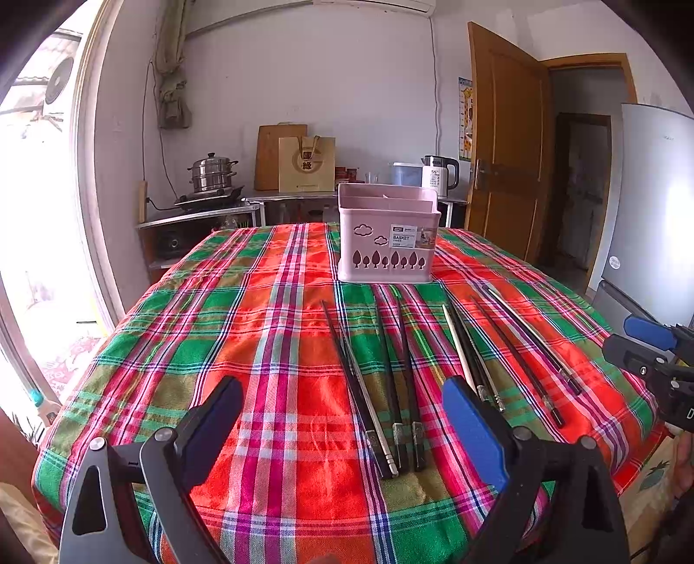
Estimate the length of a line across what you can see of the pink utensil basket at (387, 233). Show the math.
Real span ≈ 14.0 cm
Opposite edges: (340, 233), (437, 233)
Span in the image = 437 - 340 = 97 px
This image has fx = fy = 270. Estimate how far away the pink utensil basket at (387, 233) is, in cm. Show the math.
Distance = focal length · real span / span in the image = 270 · 14.0 / 97 = 39.0 cm
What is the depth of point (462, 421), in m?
0.09
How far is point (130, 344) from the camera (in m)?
0.24
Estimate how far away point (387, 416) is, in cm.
18.9
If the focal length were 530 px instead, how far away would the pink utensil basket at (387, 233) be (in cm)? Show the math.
Distance = focal length · real span / span in the image = 530 · 14.0 / 97 = 76.5 cm
